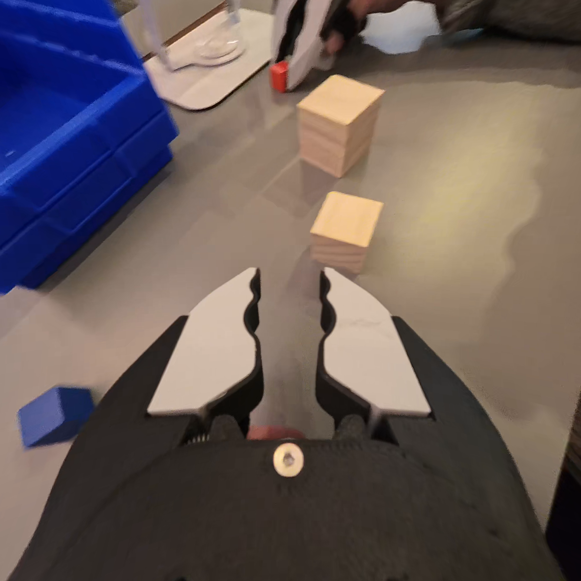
depth gap the surface at (132, 77) vs the surface at (14, 221) ... 2.7 centimeters
camera-to-surface at (378, 283) distance ... 18.9 centimeters
measured depth of the surface at (353, 211) ... 17.0 centimeters
the surface at (108, 231) camera distance ... 23.8 centimeters
the surface at (191, 199) camera distance ... 24.4 centimeters
the surface at (100, 77) distance from viewpoint ... 23.1 centimeters
3D dist the surface at (100, 77) to the surface at (108, 231) ... 14.4 centimeters
